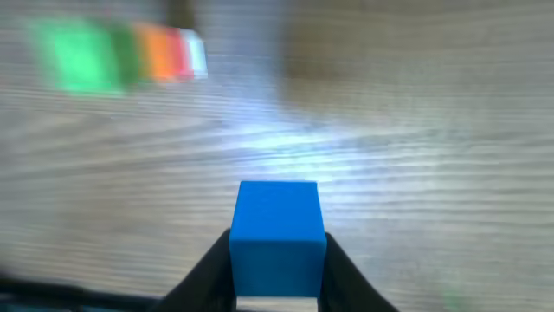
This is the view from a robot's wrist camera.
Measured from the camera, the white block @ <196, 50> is 18.5 centimeters away.
